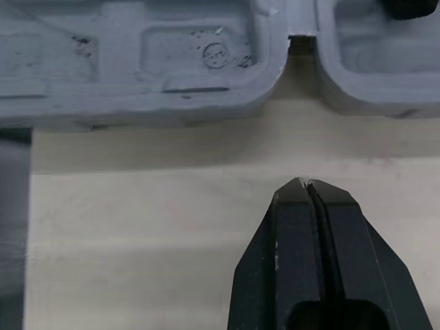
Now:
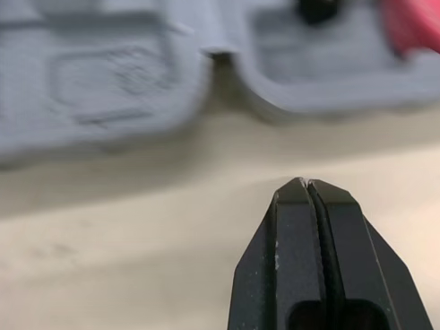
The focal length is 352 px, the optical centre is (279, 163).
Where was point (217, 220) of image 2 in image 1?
out of view
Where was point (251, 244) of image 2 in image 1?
on the gripper
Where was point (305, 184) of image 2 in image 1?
on the gripper
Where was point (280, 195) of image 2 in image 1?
on the gripper
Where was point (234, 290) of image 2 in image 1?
on the gripper
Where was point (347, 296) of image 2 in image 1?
on the gripper
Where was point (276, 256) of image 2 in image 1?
on the gripper
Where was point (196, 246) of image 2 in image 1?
out of view
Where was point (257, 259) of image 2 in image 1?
on the gripper
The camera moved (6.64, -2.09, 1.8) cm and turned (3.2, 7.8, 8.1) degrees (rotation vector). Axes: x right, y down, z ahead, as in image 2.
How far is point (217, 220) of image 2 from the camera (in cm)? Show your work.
Same point in image 1: out of view, so can't triangulate
Depth by eye: about 9.6 cm
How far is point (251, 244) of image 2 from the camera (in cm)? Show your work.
Same point in image 1: it moves with the camera, so can't triangulate
Depth by eye: about 7.2 cm
